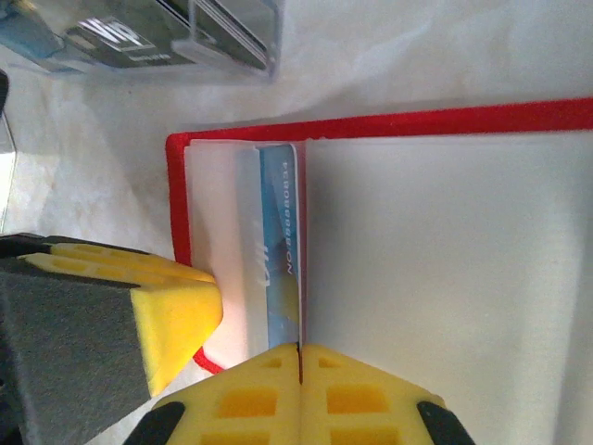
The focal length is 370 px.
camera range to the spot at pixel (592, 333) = 71 millimetres
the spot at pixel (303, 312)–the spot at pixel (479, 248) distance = 55 millimetres
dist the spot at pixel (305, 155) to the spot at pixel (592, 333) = 81 millimetres
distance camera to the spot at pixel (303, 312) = 113 millimetres
